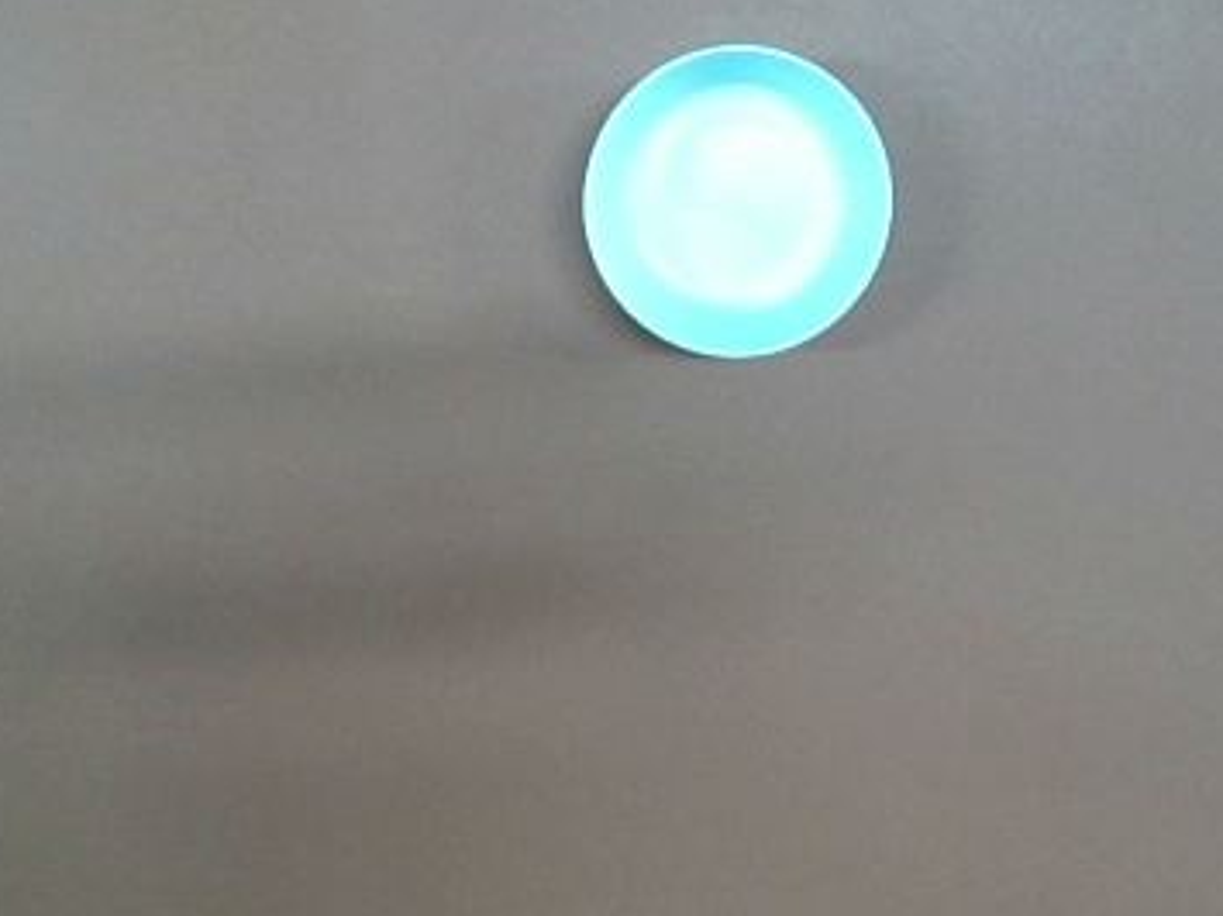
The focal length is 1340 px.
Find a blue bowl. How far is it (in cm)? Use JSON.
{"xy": [742, 167], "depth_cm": 56.0}
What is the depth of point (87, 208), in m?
0.580
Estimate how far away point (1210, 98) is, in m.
0.546
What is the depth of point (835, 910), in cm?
64.6
